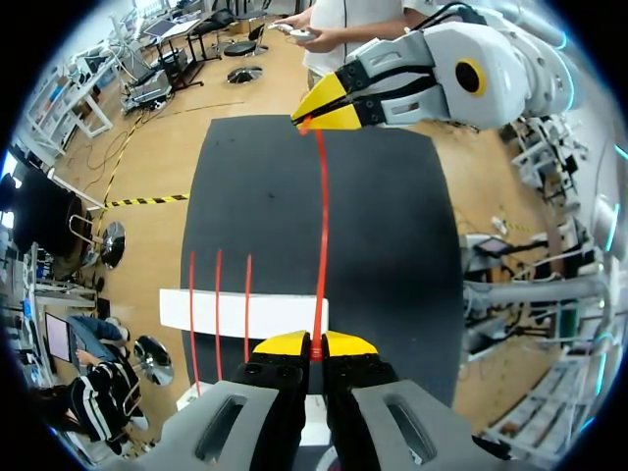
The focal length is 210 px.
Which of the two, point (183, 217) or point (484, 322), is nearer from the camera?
point (484, 322)

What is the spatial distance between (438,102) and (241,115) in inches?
68.08

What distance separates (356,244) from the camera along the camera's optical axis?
1.442ft

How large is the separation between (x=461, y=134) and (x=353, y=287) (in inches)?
94.33

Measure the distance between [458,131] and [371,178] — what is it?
2.192m

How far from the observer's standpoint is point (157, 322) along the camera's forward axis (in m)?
0.987

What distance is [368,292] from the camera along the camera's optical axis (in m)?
0.421

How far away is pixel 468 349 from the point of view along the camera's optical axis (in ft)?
2.816

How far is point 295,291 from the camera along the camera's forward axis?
40.1 centimetres

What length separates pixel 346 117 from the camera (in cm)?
13.4

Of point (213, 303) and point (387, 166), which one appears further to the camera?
point (387, 166)

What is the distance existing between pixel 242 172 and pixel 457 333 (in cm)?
68.1

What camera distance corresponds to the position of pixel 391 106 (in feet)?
0.419

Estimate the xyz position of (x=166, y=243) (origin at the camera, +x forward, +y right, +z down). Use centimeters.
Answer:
(110.3, -100.1, 0.9)

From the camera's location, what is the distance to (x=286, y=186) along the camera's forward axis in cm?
44.6

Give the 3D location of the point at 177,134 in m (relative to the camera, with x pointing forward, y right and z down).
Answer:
(1.274, -1.189, -0.905)

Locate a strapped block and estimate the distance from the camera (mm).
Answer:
(270,308), 286 mm

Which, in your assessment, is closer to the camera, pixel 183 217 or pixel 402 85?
pixel 402 85
